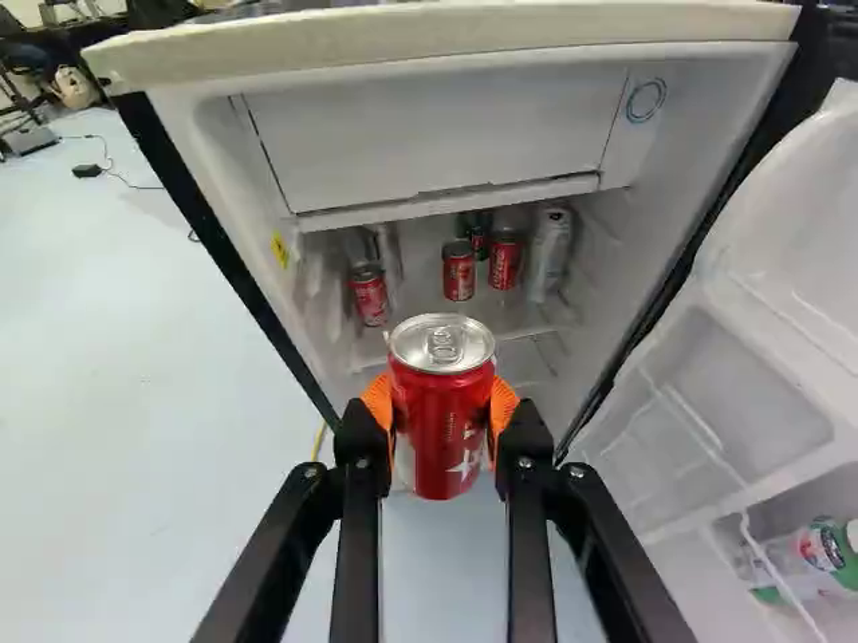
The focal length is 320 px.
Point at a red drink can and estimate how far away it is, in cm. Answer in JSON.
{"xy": [440, 409], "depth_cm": 16.5}
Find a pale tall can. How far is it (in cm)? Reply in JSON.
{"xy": [547, 253], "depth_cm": 51.3}
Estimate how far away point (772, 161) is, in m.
0.194
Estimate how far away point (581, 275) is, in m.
0.516
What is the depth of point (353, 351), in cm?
51.3
